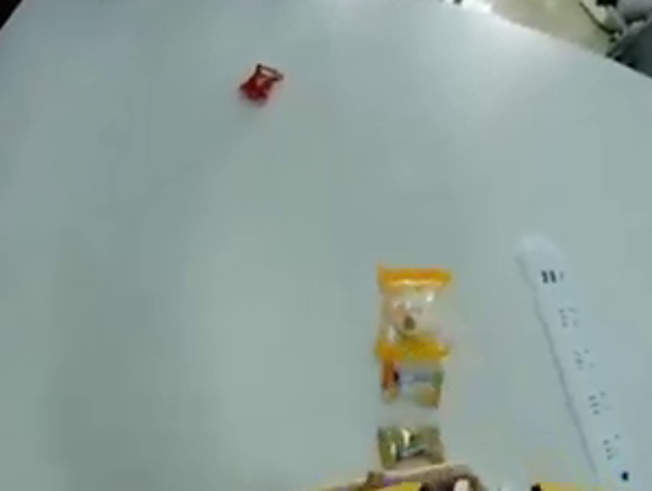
What distance is the spot at (168,73) from the camera at, in cm?
41.5 centimetres

For this image, determine the depth of the spot at (275,256). (in cm)
33.9 centimetres

Please verify whether the lens is less than 57 centimetres from the spot at (644,409). Answer yes or no.
yes

